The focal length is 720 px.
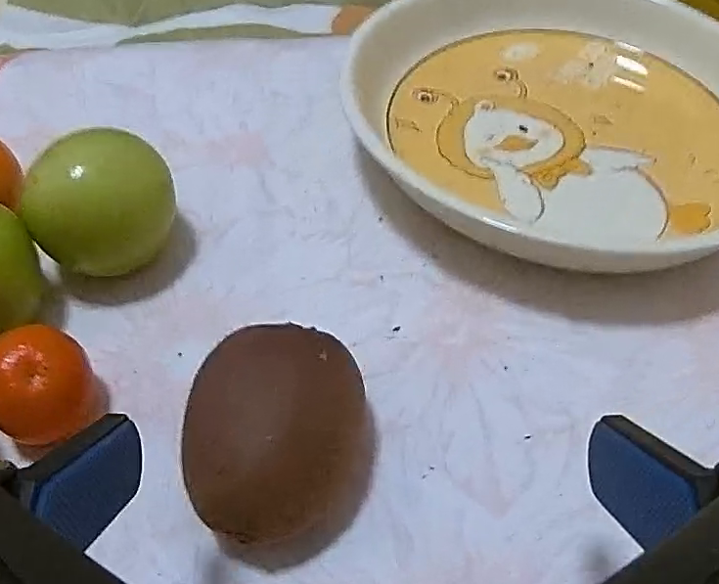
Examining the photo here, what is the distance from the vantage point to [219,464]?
18.6 centimetres

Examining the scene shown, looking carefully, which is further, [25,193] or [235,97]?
[235,97]

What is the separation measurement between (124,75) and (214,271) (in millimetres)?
155

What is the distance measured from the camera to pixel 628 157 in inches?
11.50

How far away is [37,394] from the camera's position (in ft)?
0.67

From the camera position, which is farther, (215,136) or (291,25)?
(291,25)

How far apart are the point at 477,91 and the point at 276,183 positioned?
0.343 feet

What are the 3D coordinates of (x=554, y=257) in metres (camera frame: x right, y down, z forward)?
(0.065, -0.011, 0.238)

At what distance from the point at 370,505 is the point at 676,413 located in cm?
10.3

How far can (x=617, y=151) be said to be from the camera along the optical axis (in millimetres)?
296

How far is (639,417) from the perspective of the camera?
22.1cm

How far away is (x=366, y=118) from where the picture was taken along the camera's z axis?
0.29m

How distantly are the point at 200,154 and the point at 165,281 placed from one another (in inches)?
2.91

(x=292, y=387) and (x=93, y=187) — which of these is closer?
(x=292, y=387)

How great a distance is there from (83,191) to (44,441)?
0.09 meters

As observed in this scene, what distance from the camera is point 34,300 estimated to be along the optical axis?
0.24 metres

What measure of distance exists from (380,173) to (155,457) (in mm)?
148

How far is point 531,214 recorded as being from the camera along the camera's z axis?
0.27 meters

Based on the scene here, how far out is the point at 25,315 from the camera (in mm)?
234

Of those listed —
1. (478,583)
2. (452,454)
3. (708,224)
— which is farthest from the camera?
(708,224)

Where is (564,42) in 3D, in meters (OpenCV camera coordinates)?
(0.106, -0.127, 0.351)

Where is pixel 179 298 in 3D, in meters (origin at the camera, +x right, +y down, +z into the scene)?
(-0.065, 0.003, 0.258)

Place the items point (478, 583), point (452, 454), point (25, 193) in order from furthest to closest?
point (25, 193)
point (452, 454)
point (478, 583)
